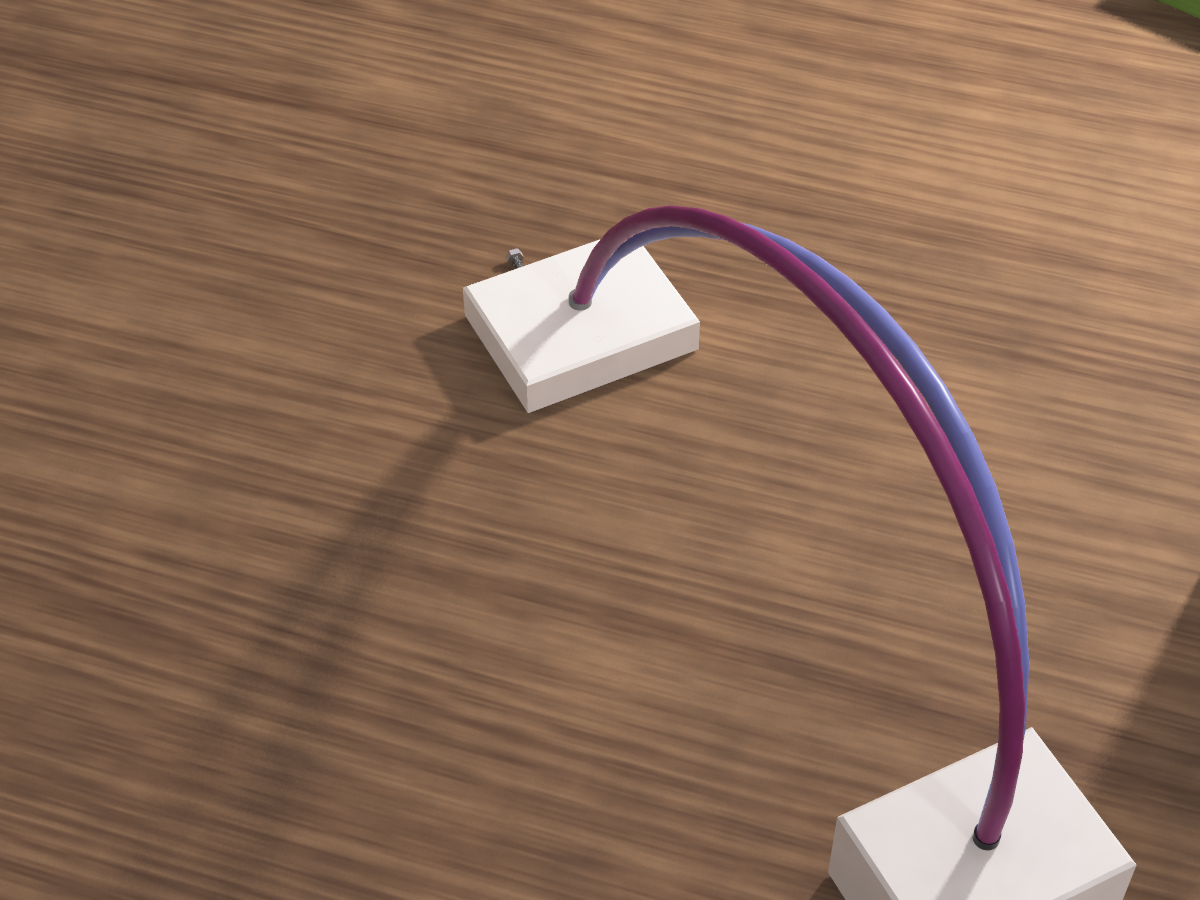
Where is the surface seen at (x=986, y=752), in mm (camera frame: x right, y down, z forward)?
(180, 141, 936)

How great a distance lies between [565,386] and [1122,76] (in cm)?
47.1

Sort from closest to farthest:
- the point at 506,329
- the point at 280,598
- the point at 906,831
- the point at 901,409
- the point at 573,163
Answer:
the point at 901,409, the point at 906,831, the point at 280,598, the point at 506,329, the point at 573,163

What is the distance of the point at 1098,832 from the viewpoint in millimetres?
908

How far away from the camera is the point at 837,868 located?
941 millimetres

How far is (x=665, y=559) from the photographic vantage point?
3.546 feet

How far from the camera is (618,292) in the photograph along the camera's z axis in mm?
1175

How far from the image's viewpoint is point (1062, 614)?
3.463 ft

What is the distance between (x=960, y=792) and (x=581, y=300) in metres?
0.38

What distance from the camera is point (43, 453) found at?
1.13m

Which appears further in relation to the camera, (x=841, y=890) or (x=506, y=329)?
(x=506, y=329)

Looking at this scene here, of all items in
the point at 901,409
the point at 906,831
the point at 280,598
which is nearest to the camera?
the point at 901,409

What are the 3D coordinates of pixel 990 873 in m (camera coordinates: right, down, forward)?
(0.174, 0.189, 0.895)

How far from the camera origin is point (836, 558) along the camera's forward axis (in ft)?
3.54

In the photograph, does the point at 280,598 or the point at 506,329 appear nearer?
the point at 280,598

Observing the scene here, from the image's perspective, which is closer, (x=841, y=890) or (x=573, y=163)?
(x=841, y=890)

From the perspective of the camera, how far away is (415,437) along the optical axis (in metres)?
1.14

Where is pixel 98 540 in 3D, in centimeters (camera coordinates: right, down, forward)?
(-27.3, 4.9, 109.2)

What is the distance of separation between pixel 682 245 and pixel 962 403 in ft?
0.67

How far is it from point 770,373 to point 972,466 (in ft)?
1.16

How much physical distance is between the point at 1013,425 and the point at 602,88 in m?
0.38

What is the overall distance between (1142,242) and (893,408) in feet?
0.71

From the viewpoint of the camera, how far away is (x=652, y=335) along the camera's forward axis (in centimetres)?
115.3
